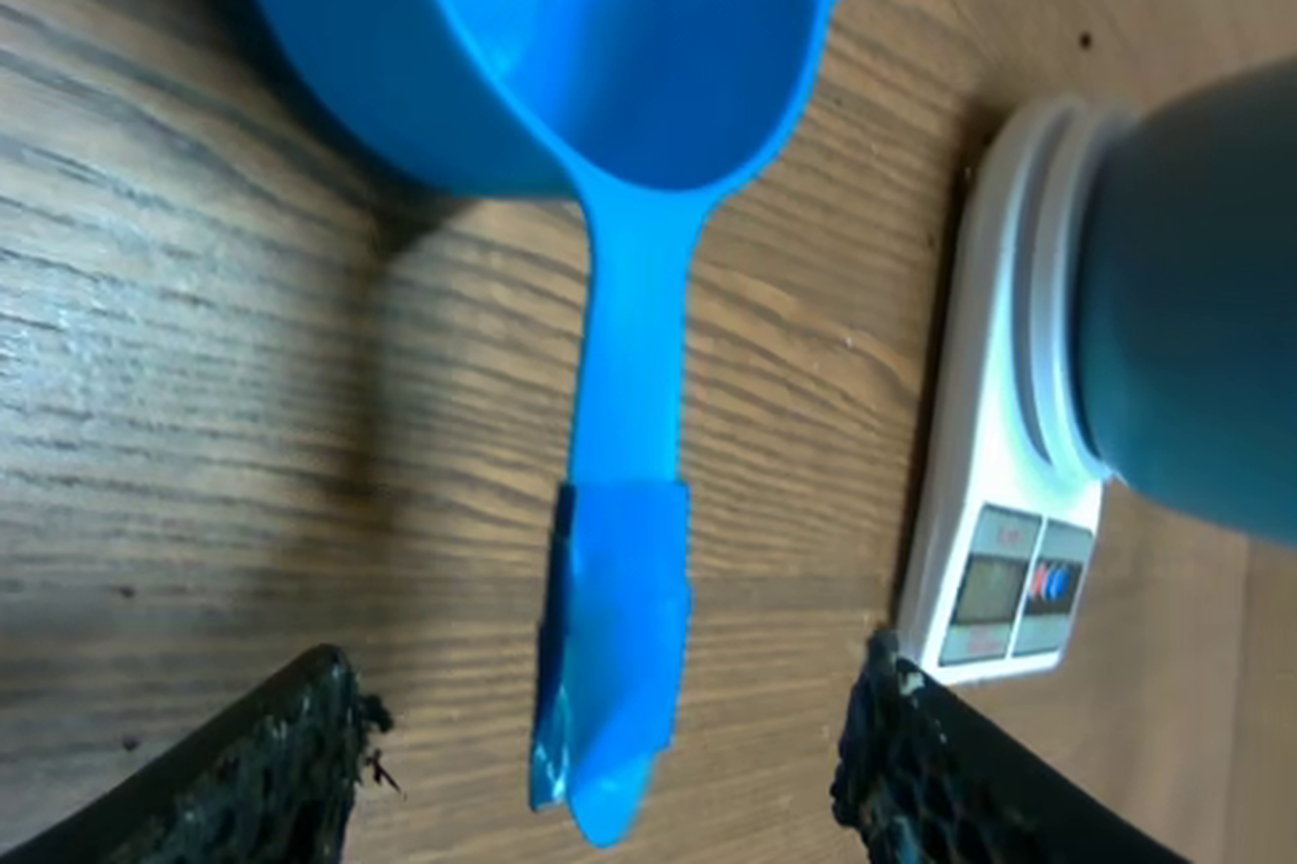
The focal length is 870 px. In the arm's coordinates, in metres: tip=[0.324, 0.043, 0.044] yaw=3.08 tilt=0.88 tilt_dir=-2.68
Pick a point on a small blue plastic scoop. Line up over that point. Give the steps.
Small blue plastic scoop: at (554, 51)
Spot straight below the gripper: (534, 662)
Error right in the image ≈ 0.041 m
Error up in the image ≈ 0.091 m
Image right, in the arm's axes = (cos(yaw), sin(yaw)) = (cos(3.08), sin(3.08)) = (-0.998, 0.062)
Image up, in the arm's axes = (-sin(yaw), cos(yaw)) = (-0.062, -0.998)
Move = error right · image right + error up · image up = 0.041 · (-0.998, 0.062) + 0.091 · (-0.062, -0.998) = (-0.047, -0.088) m
New position = tip + move = (0.324, 0.043) + (-0.047, -0.088) = (0.277, -0.045) m
Distance to move = √((-0.047)² + (-0.088)²) = 0.100 m
Lined up before the move (within 0.02 m)? 0.100 ≥ 0.02, so no
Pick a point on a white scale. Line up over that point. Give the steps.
White scale: at (1016, 474)
Spot straight below the gripper: (534, 662)
Error right in the image ≈ 0.239 m
Error up in the image ≈ -0.006 m (measured in the arm's xy plane; from this camera angle, the point appears above the landing spot)
Image right, in the arm's axes = (cos(yaw), sin(yaw)) = (cos(3.08), sin(3.08)) = (-0.998, 0.062)
Image up, in the arm's axes = (-sin(yaw), cos(yaw)) = (-0.062, -0.998)
Move = error right · image right + error up · image up = 0.239 · (-0.998, 0.062) + (-0.006) · (-0.062, -0.998) = (-0.238, 0.021) m
New position = tip + move = (0.324, 0.043) + (-0.238, 0.021) = (0.086, 0.064) m
Distance to move = √((-0.238)² + 0.021²) = 0.239 m
Lined up before the move (within 0.02 m)? 0.239 ≥ 0.02, so no
